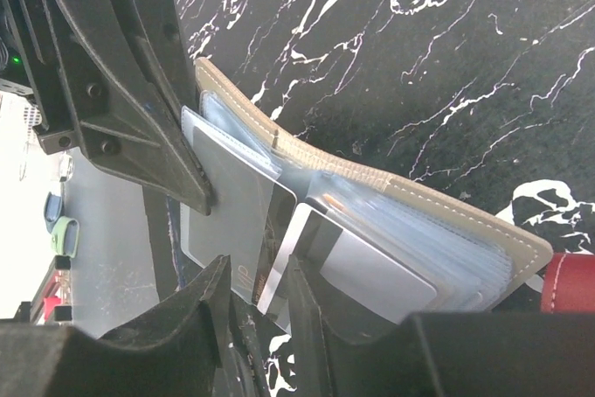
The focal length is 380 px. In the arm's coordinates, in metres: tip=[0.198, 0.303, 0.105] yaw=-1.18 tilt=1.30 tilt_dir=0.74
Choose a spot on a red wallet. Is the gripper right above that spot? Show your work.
Red wallet: at (588, 282)
Spot straight below the gripper: (274, 263)
Offset right in the picture ≈ 0.090 m
Offset up in the picture ≈ -0.011 m
Picture right, in the arm's axes = (cos(yaw), sin(yaw)) = (cos(-1.18), sin(-1.18)) = (0.381, -0.925)
Picture up, in the arm's axes = (-sin(yaw), cos(yaw)) = (0.925, 0.381)
Move = offset right * picture right + offset up * picture up = 0.090 * (0.381, -0.925) + (-0.011) * (0.925, 0.381) = (0.024, -0.087) m
New position = tip + move = (0.198, 0.303) + (0.024, -0.087) = (0.222, 0.216) m
Length of the move = sqrt(0.024^2 + (-0.087)^2) = 0.090 m
Lined up (within 0.02 m)? 0.090 >= 0.02, so no
